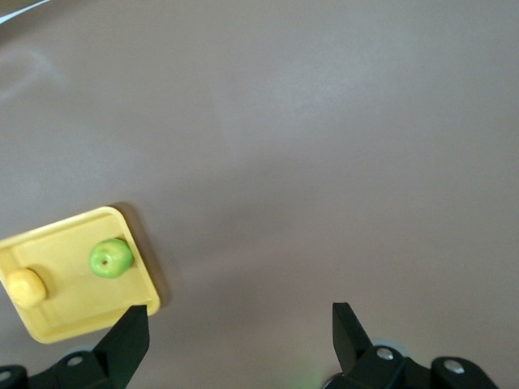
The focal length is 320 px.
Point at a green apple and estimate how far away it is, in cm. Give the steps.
Position in the image: (110, 255)
Endpoints: (111, 239), (111, 277)
Span in the image = 277 - 239 = 38 px
True span ~ 7.7 cm
Depth = focal length * true span / span in the image = 320 * 7.7 / 38 = 64.8 cm
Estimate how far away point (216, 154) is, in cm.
64.0
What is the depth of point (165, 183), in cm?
66.0
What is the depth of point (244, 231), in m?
0.672
